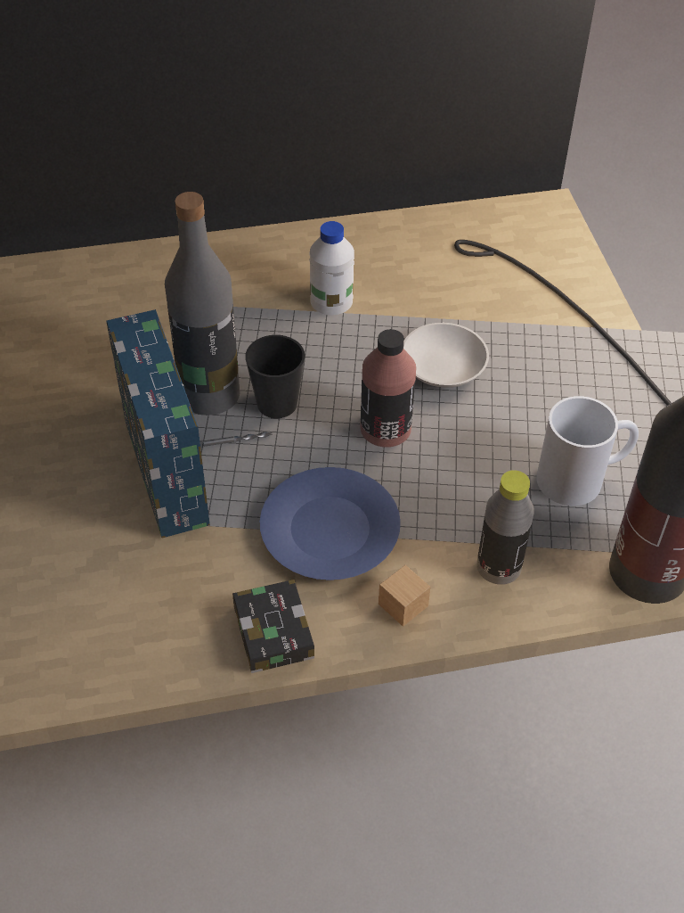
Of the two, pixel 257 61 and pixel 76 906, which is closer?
pixel 257 61

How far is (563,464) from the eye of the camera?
4.462 feet

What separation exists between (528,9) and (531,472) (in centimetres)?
64.0

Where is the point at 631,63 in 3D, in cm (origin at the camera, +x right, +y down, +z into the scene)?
(75.8, -102.6, 314.3)

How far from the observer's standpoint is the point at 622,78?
10.171ft

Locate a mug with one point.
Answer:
[576,464]

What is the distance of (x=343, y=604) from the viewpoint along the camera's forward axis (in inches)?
51.84

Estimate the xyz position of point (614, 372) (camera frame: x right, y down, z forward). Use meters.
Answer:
(0.350, -0.108, 1.549)

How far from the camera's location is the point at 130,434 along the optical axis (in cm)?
144.7

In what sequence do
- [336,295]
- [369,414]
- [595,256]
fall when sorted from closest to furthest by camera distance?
[369,414], [336,295], [595,256]

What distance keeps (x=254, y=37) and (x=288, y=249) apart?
28.8 cm

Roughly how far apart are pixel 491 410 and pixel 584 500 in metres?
0.176

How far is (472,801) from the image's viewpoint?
1.833 m

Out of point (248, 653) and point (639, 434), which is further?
point (639, 434)

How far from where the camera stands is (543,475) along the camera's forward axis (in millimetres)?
1402

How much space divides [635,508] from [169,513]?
0.505 meters

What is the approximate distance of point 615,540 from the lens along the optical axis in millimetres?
1333

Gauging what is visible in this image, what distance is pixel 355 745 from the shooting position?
188.9 cm

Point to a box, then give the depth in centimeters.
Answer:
(159,423), 125.3 centimeters
